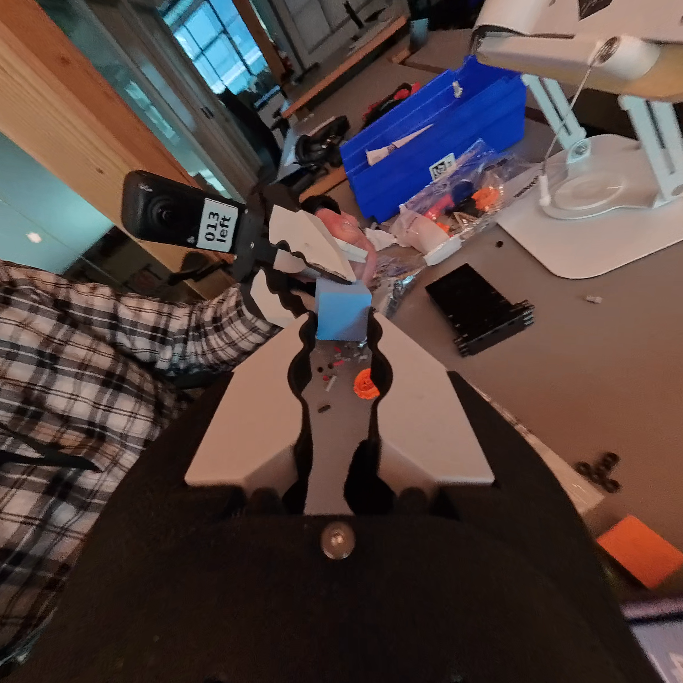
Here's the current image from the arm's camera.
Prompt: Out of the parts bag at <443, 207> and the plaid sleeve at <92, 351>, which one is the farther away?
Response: the parts bag

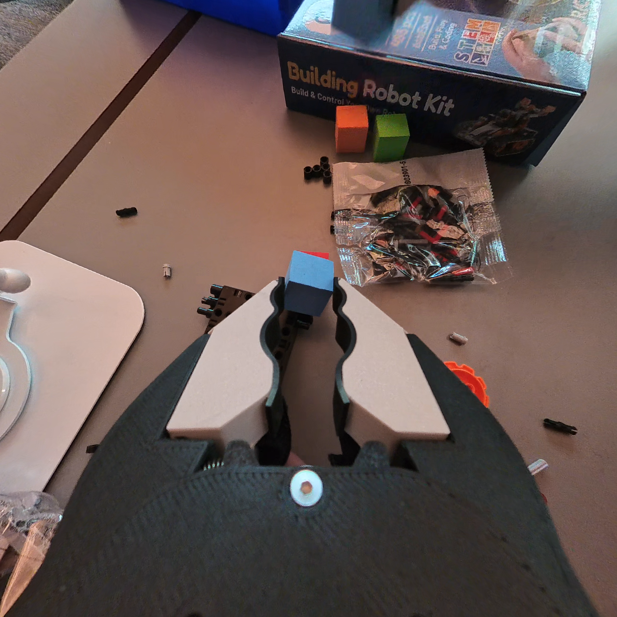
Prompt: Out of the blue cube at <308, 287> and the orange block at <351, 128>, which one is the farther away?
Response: the orange block

